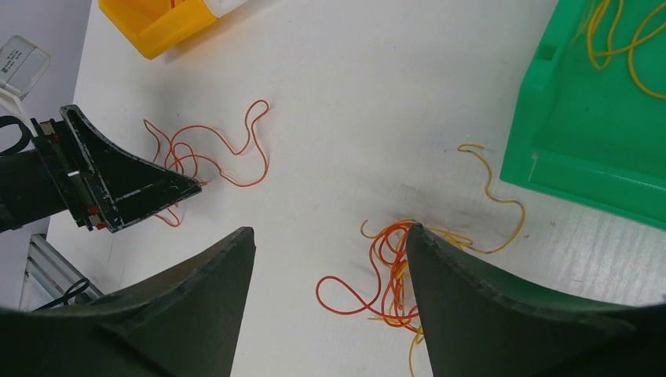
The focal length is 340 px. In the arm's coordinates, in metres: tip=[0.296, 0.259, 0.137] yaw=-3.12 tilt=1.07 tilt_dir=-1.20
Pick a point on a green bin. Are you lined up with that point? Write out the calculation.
Green bin: at (605, 133)
Going straight down, the gripper lands at: (418, 227)
Gap right in the image ≈ 0.114 m
Gap up in the image ≈ 0.055 m
Image right, in the arm's axes = (cos(yaw), sin(yaw)) = (cos(-3.12), sin(-3.12)) = (-1.000, -0.022)
Image up, in the arm's axes = (-sin(yaw), cos(yaw)) = (0.022, -1.000)
Move = gap right · image right + gap up · image up = 0.114 · (-1.000, -0.022) + 0.055 · (0.022, -1.000) = (-0.113, -0.058) m
Target = tip + move = (0.296, 0.259) + (-0.113, -0.058) = (0.183, 0.201) m
Length of the move = √((-0.113)² + (-0.058)²) = 0.127 m
Lined up (within 0.02 m)? 0.127 ≥ 0.02, so no
